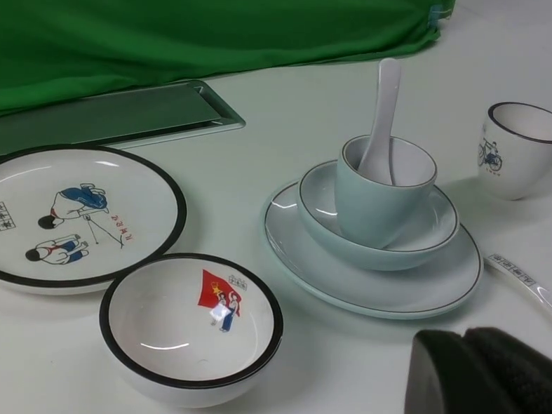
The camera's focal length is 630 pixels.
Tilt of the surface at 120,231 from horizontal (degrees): 1
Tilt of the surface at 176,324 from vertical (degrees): 65
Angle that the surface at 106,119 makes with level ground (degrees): 0
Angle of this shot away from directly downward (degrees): 54
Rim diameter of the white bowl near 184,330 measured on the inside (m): 0.106
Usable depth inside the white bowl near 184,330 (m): 0.046
